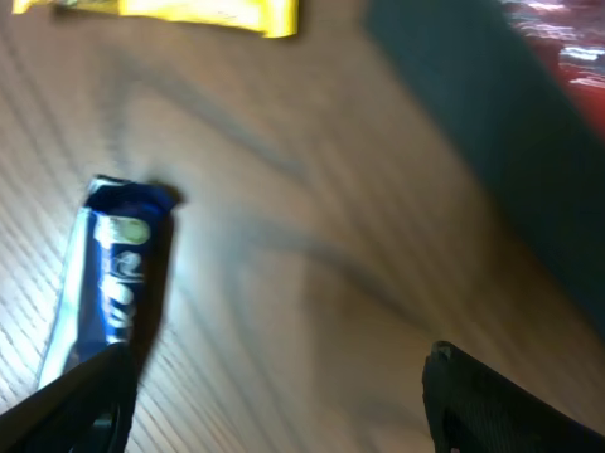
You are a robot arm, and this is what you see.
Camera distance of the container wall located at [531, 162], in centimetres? Approximately 18.8 centimetres.
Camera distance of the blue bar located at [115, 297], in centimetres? Approximately 16.5 centimetres.
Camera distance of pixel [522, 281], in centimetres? Approximately 19.0 centimetres.
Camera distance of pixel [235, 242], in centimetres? Approximately 18.7 centimetres.
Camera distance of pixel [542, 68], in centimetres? Approximately 18.9 centimetres.
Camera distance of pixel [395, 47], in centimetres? Approximately 18.9 centimetres.
